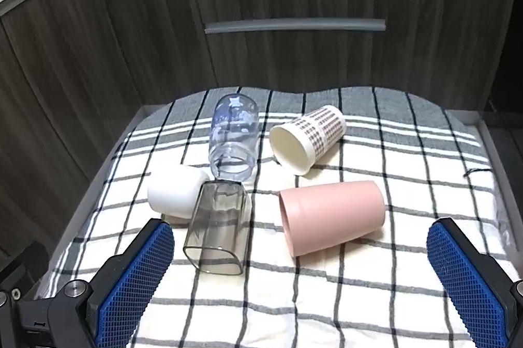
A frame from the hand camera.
Prompt: Suppose you stand behind the camera facing the same way. Which shoulder, right or left, is the white cup at [175, 186] closer to?
Response: Left

Prompt: If this photo were flipped top-to-bottom, on which side would the white cup at [175, 186] appear, right or left?
Response: Left

